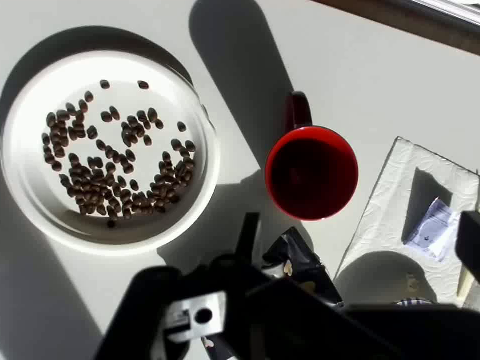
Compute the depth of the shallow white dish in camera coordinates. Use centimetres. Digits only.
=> 39.2
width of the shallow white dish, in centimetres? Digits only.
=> 22.3
